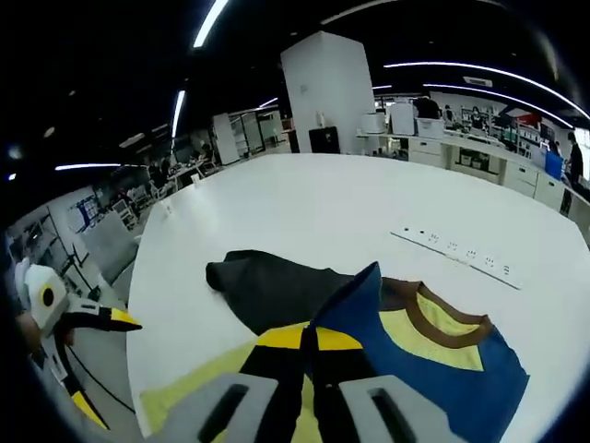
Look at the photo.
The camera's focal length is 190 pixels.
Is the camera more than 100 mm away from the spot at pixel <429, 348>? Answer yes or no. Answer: yes
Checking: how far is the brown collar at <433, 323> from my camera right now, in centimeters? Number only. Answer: 18.5
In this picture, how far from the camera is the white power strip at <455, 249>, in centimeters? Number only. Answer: 28.2
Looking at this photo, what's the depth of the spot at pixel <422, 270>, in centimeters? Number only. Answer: 26.7
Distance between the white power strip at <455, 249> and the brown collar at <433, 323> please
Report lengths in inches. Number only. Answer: 6.9
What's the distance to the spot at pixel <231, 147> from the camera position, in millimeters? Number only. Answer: 5229
